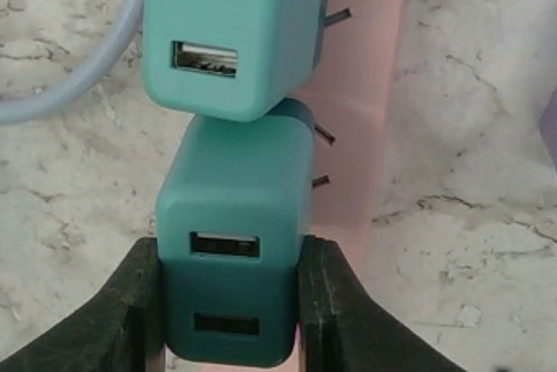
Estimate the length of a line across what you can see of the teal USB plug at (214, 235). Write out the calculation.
Physical size ≈ 2.6 cm
Opposite edges: (156, 235), (302, 235)
Size in the image = 302 - 156 = 146 px
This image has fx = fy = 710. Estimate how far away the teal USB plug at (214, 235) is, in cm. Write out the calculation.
Depth = focal length * physical size / size in the image = 710 * 2.6 / 146 = 12.6 cm
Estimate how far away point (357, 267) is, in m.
0.19
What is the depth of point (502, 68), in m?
0.19
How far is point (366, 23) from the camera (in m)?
0.16
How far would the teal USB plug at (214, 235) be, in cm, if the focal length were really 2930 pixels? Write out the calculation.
Depth = focal length * physical size / size in the image = 2930 * 2.6 / 146 = 52.2 cm
